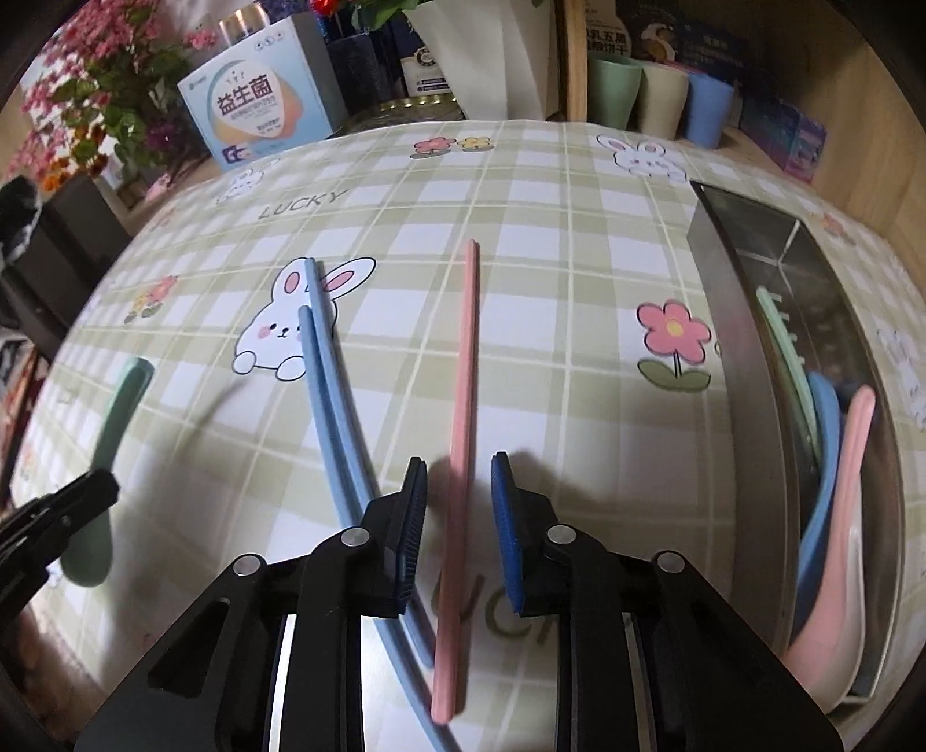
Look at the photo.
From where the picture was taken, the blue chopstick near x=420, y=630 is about 10.3 cm away.
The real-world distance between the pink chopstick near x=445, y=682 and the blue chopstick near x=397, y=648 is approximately 2.1 cm.
